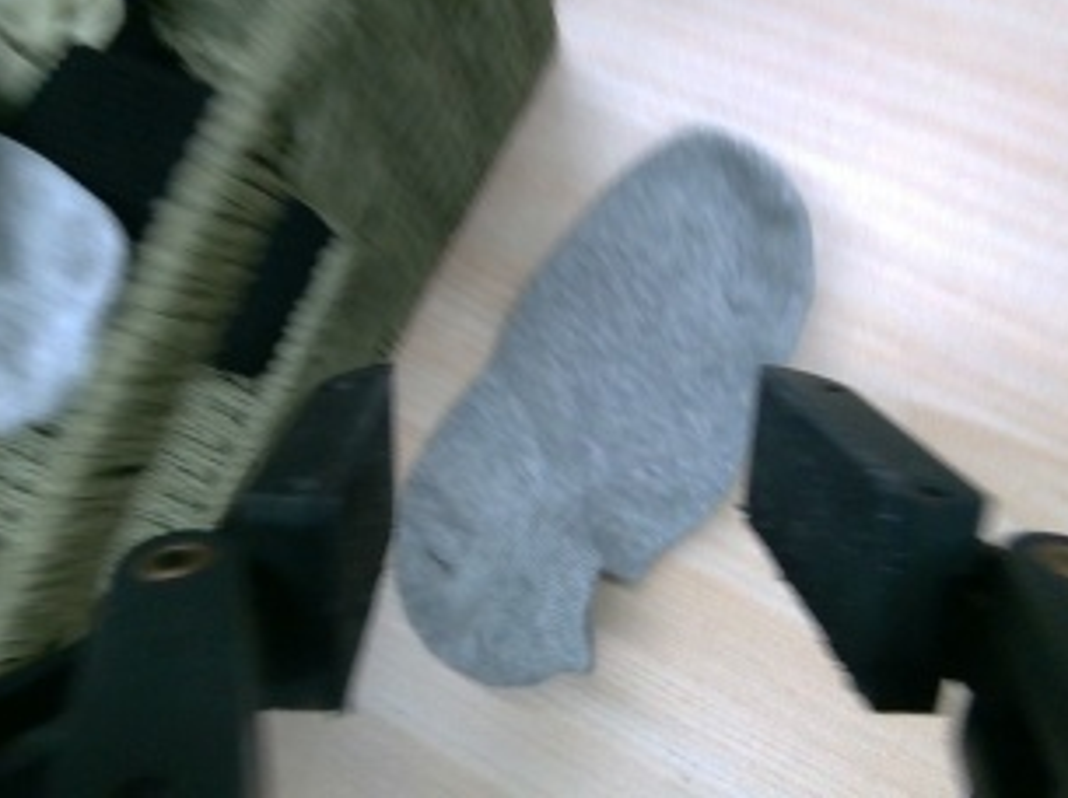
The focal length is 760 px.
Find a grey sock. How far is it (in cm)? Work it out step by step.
Location: (625, 432)
Endpoints: (452, 667), (773, 161)
Size in pixels = sqrt((773 - 452)**2 + (667 - 161)**2) = 599 px
Physical size ~ 15.8 cm
Depth = focal length * physical size / size in pixels = 760 * 15.8 / 599 = 20.0 cm
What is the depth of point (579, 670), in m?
0.186
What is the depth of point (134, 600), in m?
0.063
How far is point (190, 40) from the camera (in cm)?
23.0
